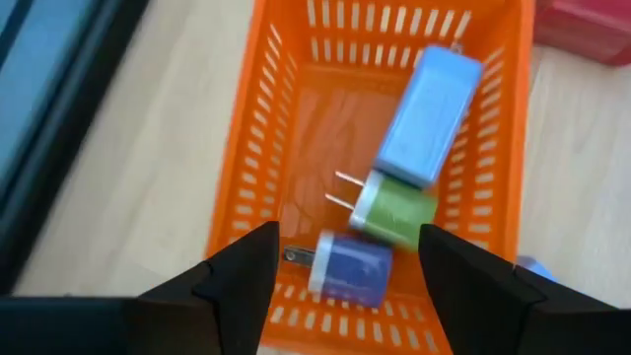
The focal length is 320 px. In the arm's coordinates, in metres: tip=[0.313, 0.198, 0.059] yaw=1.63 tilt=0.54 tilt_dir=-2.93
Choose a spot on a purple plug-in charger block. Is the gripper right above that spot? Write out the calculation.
Purple plug-in charger block: at (357, 271)
Spot straight below the gripper: (348, 237)
Error right in the picture ≈ 0.004 m
Error up in the picture ≈ -0.015 m
Picture right, in the arm's axes = (cos(yaw), sin(yaw)) = (cos(1.63), sin(1.63)) = (-0.059, 0.998)
Picture up, in the arm's axes = (-sin(yaw), cos(yaw)) = (-0.998, -0.059)
Move = error right × picture right + error up × picture up = 0.004 × (-0.059, 0.998) + (-0.015) × (-0.998, -0.059) = (0.015, 0.005) m
Target = tip + move = (0.313, 0.198) + (0.015, 0.005) = (0.328, 0.203) m
Length of the move = √(0.015² + 0.005²) = 0.016 m
Lined up (within 0.02 m)? 0.016 < 0.02, so yes
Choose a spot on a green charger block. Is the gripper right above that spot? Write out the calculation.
Green charger block: at (396, 206)
Spot straight below the gripper: (348, 237)
Error right in the picture ≈ 0.022 m
Error up in the picture ≈ 0.014 m
Picture right, in the arm's axes = (cos(yaw), sin(yaw)) = (cos(1.63), sin(1.63)) = (-0.059, 0.998)
Picture up, in the arm's axes = (-sin(yaw), cos(yaw)) = (-0.998, -0.059)
Move = error right × picture right + error up × picture up = 0.022 × (-0.059, 0.998) + 0.014 × (-0.998, -0.059) = (-0.015, 0.021) m
Target = tip + move = (0.313, 0.198) + (-0.015, 0.021) = (0.298, 0.219) m
Length of the move = √((-0.015)² + 0.021²) = 0.026 m
Lined up (within 0.02 m)? 0.026 ≥ 0.02, so no
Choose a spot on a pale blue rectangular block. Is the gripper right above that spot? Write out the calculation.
Pale blue rectangular block: at (425, 116)
Spot straight below the gripper: (348, 237)
Error right in the picture ≈ 0.033 m
Error up in the picture ≈ 0.049 m
Picture right, in the arm's axes = (cos(yaw), sin(yaw)) = (cos(1.63), sin(1.63)) = (-0.059, 0.998)
Picture up, in the arm's axes = (-sin(yaw), cos(yaw)) = (-0.998, -0.059)
Move = error right × picture right + error up × picture up = 0.033 × (-0.059, 0.998) + 0.049 × (-0.998, -0.059) = (-0.051, 0.030) m
Target = tip + move = (0.313, 0.198) + (-0.051, 0.030) = (0.262, 0.228) m
Length of the move = √((-0.051)² + 0.030²) = 0.059 m
Lined up (within 0.02 m)? 0.059 ≥ 0.02, so no
